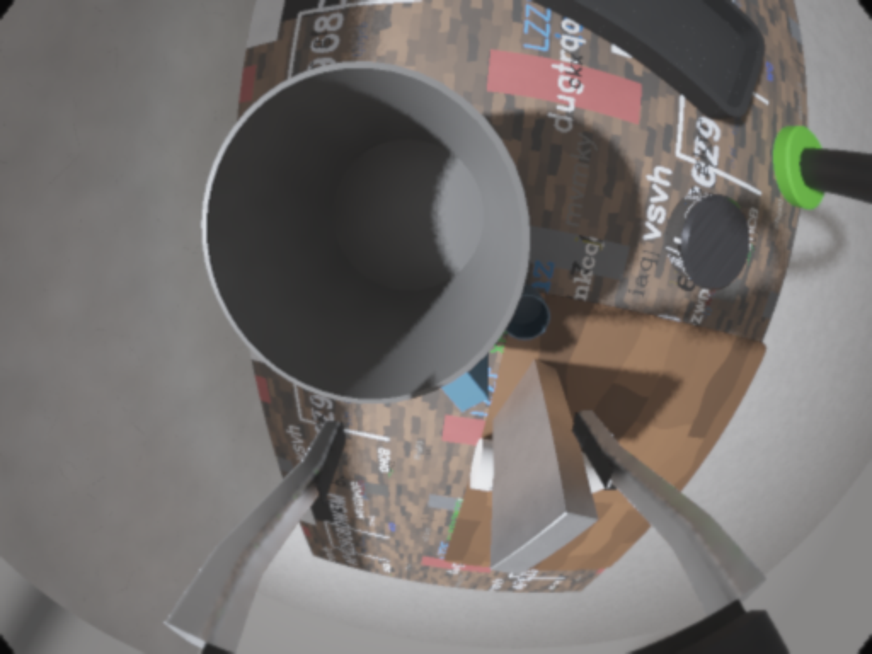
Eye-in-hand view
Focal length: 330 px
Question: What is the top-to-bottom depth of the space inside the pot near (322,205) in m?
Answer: 0.139 m

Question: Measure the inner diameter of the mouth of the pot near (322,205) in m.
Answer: 0.161 m

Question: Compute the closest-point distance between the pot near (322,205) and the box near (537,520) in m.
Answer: 0.091 m

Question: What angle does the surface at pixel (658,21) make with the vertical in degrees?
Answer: 90°

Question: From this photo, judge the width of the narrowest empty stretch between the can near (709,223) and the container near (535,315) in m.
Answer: 0.125 m

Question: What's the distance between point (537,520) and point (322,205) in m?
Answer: 0.280 m

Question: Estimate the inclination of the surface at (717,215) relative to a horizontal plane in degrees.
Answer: 0°

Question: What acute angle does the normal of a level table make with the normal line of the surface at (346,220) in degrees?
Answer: 0°

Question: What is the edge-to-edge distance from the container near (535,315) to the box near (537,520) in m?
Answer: 0.037 m

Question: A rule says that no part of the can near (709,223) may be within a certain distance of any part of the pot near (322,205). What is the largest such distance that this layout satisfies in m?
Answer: 0.155 m

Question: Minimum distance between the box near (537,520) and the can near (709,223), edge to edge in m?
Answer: 0.149 m

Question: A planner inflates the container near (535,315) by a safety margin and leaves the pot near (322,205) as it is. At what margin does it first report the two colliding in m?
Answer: 0.032 m

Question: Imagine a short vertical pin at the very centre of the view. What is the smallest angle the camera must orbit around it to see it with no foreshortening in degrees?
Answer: 64°

